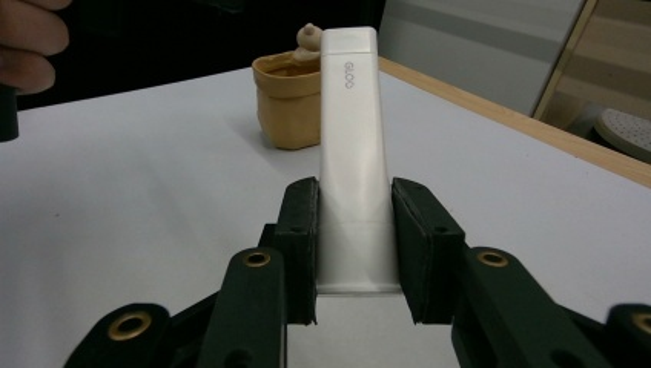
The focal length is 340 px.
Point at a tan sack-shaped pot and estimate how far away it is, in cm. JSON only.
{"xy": [283, 92], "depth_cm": 29.1}
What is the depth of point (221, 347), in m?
0.041
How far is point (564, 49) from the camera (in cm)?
115.8
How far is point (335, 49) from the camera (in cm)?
10.1
